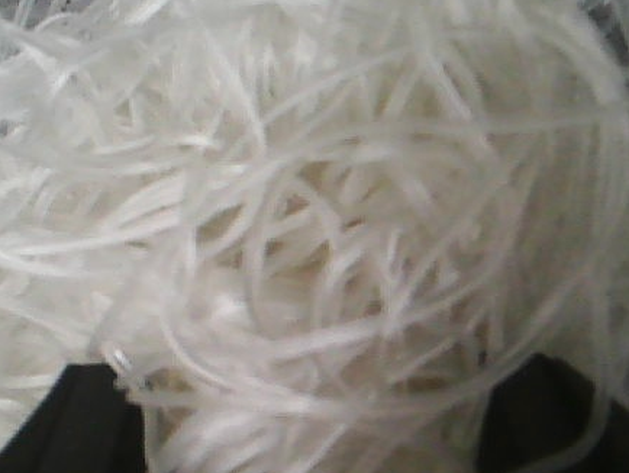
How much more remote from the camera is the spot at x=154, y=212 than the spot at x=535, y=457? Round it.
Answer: It's 4 centimetres deeper.
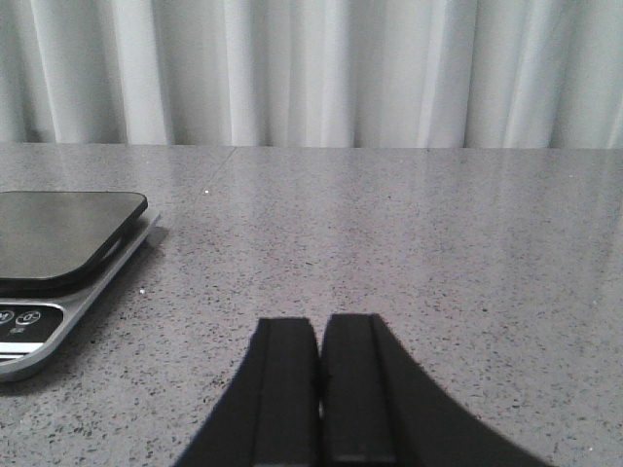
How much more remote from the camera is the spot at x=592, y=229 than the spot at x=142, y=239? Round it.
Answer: It's 6 centimetres deeper.
